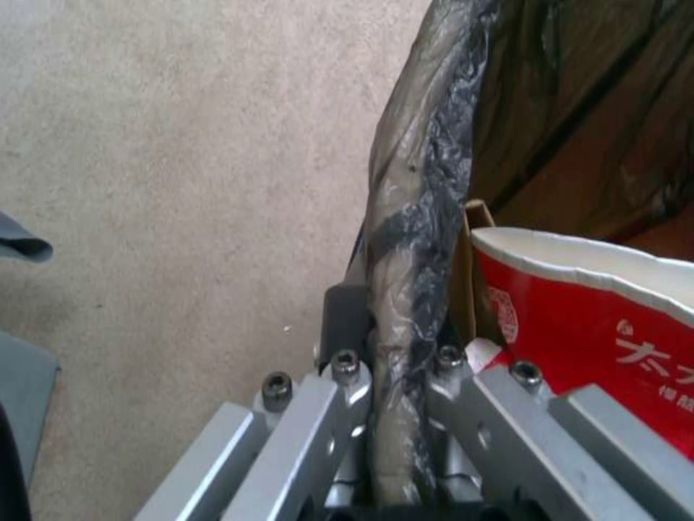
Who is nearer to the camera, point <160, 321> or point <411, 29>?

Point <160, 321>

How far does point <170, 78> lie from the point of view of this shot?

20.4 inches

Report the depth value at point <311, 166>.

20.1 inches

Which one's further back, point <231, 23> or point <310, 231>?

Point <231, 23>

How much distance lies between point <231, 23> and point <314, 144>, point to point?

8.5 inches

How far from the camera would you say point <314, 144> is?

20.5 inches

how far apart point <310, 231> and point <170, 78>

10.9 inches

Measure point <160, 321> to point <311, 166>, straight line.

9.8 inches

